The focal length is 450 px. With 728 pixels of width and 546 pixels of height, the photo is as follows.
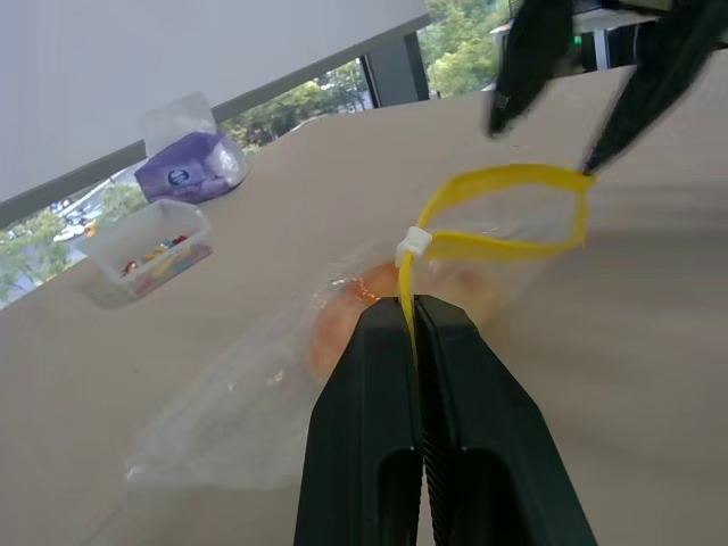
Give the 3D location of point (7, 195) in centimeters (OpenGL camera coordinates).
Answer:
(-51.1, 11.3, -62.8)

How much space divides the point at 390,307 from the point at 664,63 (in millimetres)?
126

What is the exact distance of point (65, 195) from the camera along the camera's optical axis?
26.80 inches

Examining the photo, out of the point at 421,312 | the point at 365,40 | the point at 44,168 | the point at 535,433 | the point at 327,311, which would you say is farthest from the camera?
the point at 365,40

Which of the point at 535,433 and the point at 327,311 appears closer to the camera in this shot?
the point at 535,433

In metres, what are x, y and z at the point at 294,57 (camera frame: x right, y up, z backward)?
(-0.152, 0.459, -0.941)

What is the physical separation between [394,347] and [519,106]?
14.2 cm

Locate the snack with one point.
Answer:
(347,324)

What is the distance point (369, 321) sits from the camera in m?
0.08

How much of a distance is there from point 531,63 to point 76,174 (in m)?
0.73

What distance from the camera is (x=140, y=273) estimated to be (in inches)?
14.70

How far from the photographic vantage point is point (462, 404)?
0.06 m

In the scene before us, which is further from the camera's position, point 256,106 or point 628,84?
point 256,106

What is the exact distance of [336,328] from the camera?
0.19m

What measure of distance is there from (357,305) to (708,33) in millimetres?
147

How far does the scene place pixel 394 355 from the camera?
7.0cm

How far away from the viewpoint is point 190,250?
1.310 ft

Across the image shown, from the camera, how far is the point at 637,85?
0.485 ft
